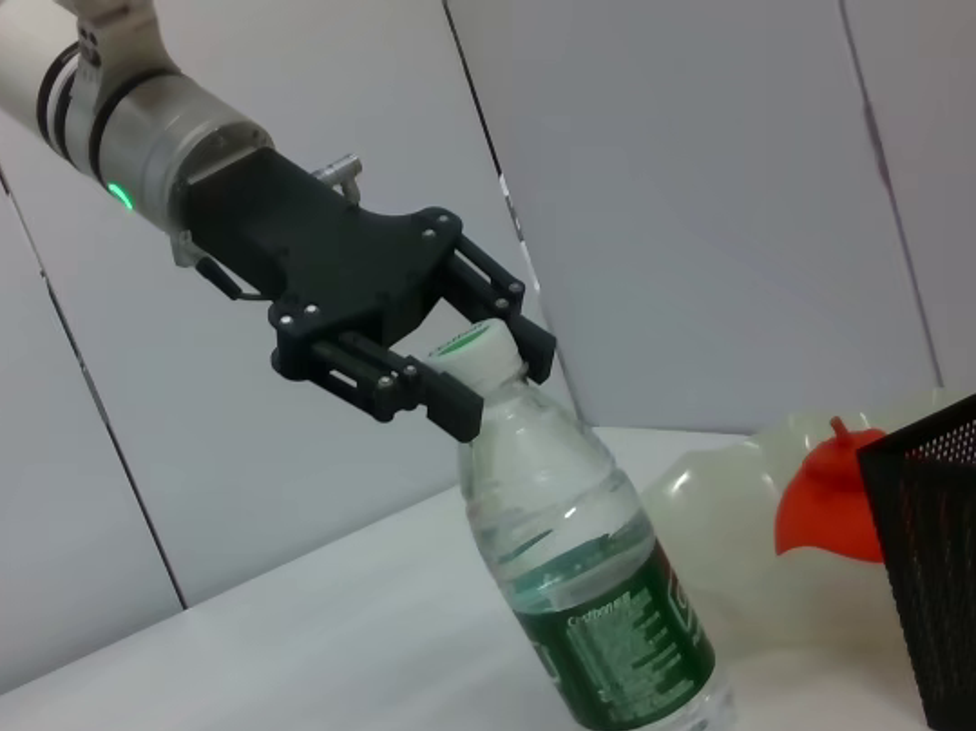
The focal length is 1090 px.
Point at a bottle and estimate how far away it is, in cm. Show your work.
Location: (574, 560)
Endpoints: (504, 593), (645, 515)
Apparent size = sqrt((645 - 504)^2 + (593 - 515)^2) = 161 px
Real size: about 5.8 cm
Depth = focal length * real size / apparent size = 1090 * 5.8 / 161 = 39.3 cm
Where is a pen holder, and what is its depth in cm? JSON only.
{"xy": [922, 469], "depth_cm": 35.5}
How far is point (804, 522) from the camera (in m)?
0.508
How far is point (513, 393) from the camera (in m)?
0.392
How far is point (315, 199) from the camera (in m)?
0.411
